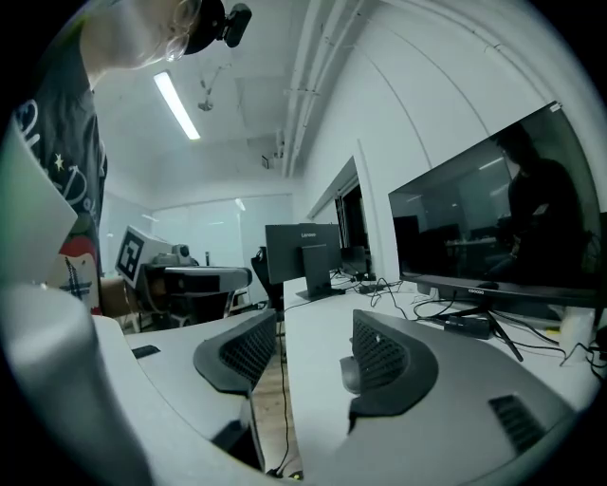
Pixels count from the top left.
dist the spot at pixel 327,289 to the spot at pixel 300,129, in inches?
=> about 86.5 in
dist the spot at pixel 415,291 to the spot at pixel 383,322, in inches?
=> about 29.0 in
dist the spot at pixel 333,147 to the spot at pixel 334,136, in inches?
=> about 5.2 in
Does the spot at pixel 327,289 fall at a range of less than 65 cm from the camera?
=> no
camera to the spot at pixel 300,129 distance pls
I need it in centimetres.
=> about 181.8 cm
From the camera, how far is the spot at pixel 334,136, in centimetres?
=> about 141.5 cm
